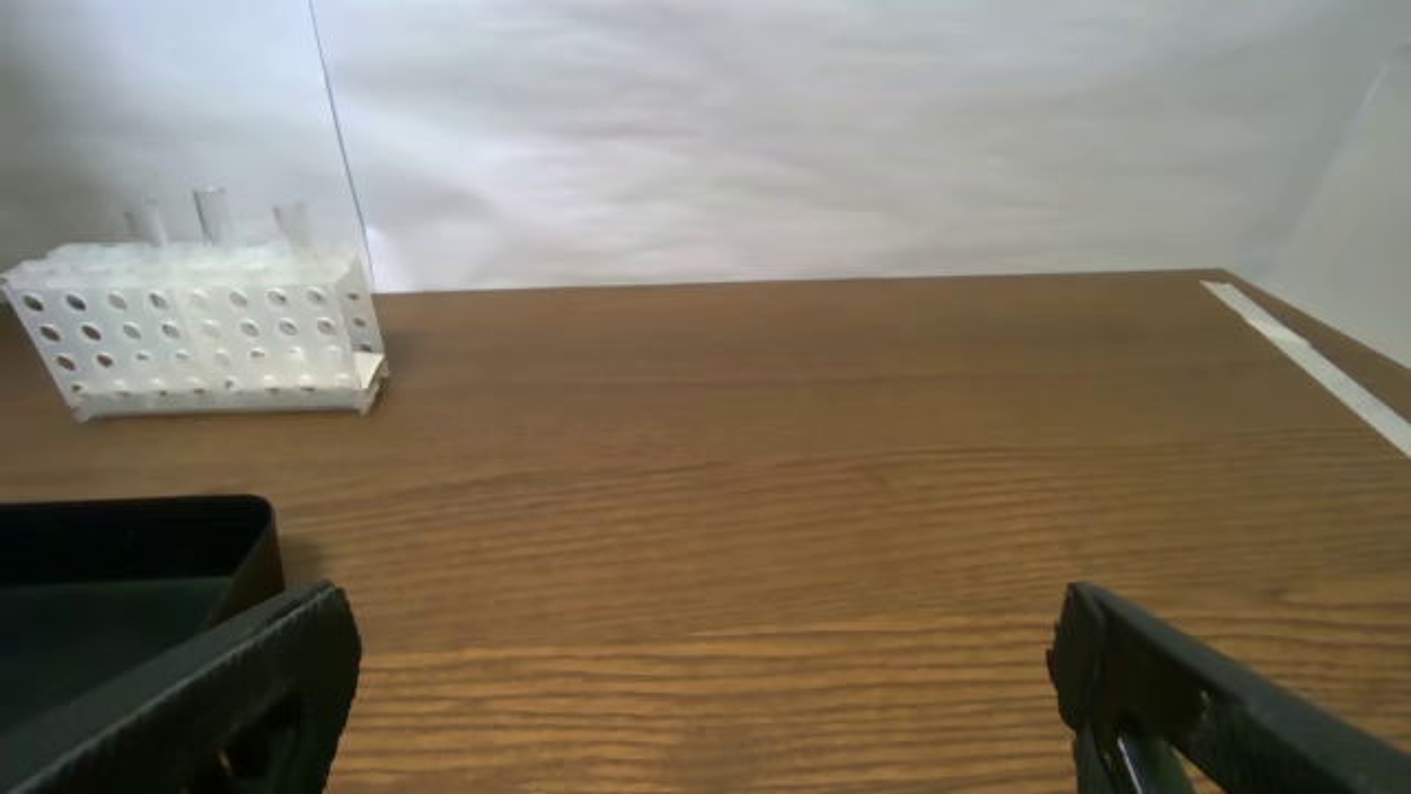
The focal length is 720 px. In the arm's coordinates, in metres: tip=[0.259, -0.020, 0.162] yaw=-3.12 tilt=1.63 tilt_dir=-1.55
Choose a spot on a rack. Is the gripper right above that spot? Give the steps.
Rack: at (210, 331)
Spot straight below the gripper: below the image
Offset right in the image ~ -0.310 m
Offset up in the image ~ 0.294 m
Image right, in the arm's axes = (cos(yaw), sin(yaw)) = (cos(-3.12), sin(-3.12)) = (-1.000, -0.022)
Image up, in the arm's axes = (-sin(yaw), cos(yaw)) = (0.022, -1.000)
Move = offset right * image right + offset up * image up = -0.310 * (-1.000, -0.022) + 0.294 * (0.022, -1.000) = (0.316, -0.287) m
Target = tip + move = (0.259, -0.020) + (0.316, -0.287) = (0.575, -0.307) m
Length of the move = sqrt(0.316**2 + (-0.287)**2) = 0.427 m
Lined up (within 0.02 m)? 0.427 >= 0.02, so no
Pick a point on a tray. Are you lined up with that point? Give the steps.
Tray: at (122, 563)
Spot straight below the gripper: below the image
Offset right in the image ~ -0.281 m
Offset up in the image ~ 0.159 m
Image right, in the arm's axes = (cos(yaw), sin(yaw)) = (cos(-3.12), sin(-3.12)) = (-1.000, -0.022)
Image up, in the arm's axes = (-sin(yaw), cos(yaw)) = (0.022, -1.000)
Move = offset right * image right + offset up * image up = -0.281 * (-1.000, -0.022) + 0.159 * (0.022, -1.000) = (0.284, -0.153) m
Target = tip + move = (0.259, -0.020) + (0.284, -0.153) = (0.543, -0.173) m
Length of the move = sqrt(0.284**2 + (-0.153)**2) = 0.323 m
Lined up (within 0.02 m)? 0.323 >= 0.02, so no
